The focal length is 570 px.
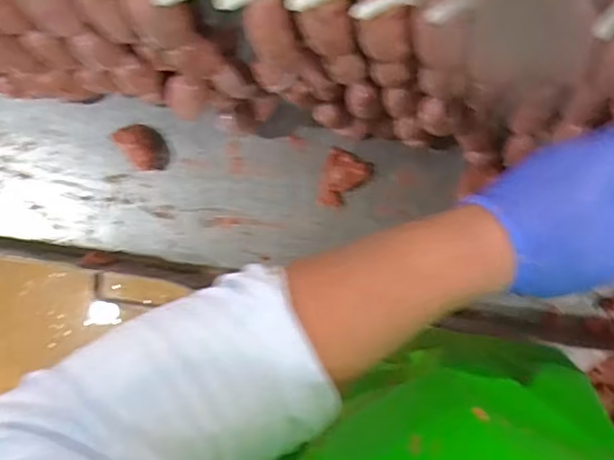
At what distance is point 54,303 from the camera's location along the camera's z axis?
1471mm

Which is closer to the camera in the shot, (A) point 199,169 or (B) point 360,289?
(B) point 360,289

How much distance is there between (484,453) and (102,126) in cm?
56.1

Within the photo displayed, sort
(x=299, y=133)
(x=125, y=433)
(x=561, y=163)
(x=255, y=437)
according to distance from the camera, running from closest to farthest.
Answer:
(x=125, y=433) < (x=255, y=437) < (x=561, y=163) < (x=299, y=133)

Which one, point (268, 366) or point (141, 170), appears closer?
point (268, 366)

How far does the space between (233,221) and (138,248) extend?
0.110 metres

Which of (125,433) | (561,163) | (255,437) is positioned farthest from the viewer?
(561,163)

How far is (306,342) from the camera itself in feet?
0.863

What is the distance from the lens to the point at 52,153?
69.5 centimetres

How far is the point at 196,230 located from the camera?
2.177 feet

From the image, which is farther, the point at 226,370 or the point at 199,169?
the point at 199,169

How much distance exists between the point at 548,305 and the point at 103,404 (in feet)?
1.610

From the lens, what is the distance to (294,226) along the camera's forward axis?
2.131ft

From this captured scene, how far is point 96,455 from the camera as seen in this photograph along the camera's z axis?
0.754 ft

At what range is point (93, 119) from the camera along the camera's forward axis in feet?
2.223

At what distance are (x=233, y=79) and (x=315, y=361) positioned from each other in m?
0.313

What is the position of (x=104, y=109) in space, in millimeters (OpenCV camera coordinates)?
(-230, -138, 673)

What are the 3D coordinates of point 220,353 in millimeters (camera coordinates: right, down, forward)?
(-37, 54, 253)

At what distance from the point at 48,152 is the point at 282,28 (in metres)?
0.434

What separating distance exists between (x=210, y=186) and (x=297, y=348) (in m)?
0.431

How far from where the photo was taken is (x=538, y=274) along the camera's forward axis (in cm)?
28.5

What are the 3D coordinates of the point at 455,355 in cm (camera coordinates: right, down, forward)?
(11.0, 9.3, 41.9)

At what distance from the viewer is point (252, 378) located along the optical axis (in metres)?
0.252
